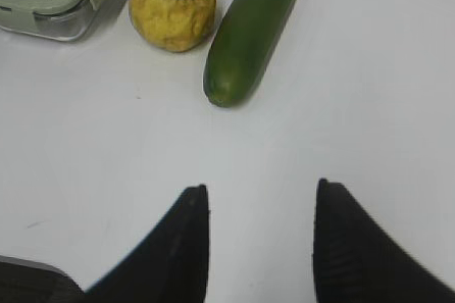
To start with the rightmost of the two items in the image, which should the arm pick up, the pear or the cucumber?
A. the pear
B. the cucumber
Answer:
B
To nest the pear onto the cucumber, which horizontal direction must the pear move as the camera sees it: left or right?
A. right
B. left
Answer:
A
